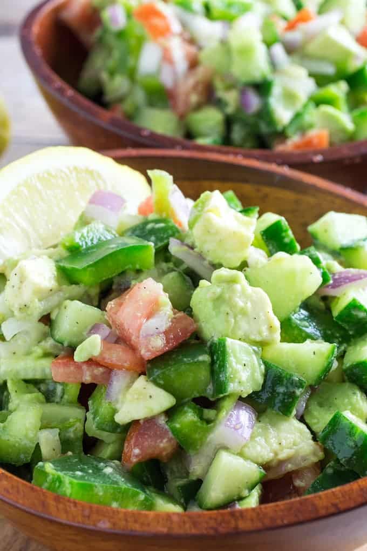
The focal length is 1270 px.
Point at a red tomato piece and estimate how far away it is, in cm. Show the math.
Position in the image: (79, 371)
Edge pixels: (51, 367), (110, 376)
Size in pixels = √((110 − 51)² + (376 − 367)²) = 60 px
True size ≈ 1.6 cm
Distance = focal length × true size / size in pixels = 1270 × 1.6 / 60 = 33.9 cm
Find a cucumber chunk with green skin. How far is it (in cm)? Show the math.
Position in the image: (92, 481)
Edge pixels: (34, 468), (150, 496)
Size in pixels = √((150 − 34)² + (496 − 468)²) = 119 px
True size ≈ 3.0 cm
Distance = focal length × true size / size in pixels = 1270 × 3.0 / 119 = 32.0 cm
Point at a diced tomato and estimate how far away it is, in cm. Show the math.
Position in the image: (135, 310)
Edge pixels: (119, 336), (153, 279)
Size in pixels = √((153 − 119)² + (336 − 279)²) = 66 px
True size ≈ 1.8 cm
Distance = focal length × true size / size in pixels = 1270 × 1.8 / 66 = 34.6 cm
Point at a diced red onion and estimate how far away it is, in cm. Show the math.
Position in the image: (236, 427)
Edge pixels: (225, 447), (249, 405)
Size in pixels = √((249 − 225)² + (447 − 405)²) = 48 px
True size ≈ 1.2 cm
Distance = focal length × true size / size in pixels = 1270 × 1.2 / 48 = 31.8 cm
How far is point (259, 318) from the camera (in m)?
0.342
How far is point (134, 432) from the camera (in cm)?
33.4
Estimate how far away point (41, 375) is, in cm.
34.6
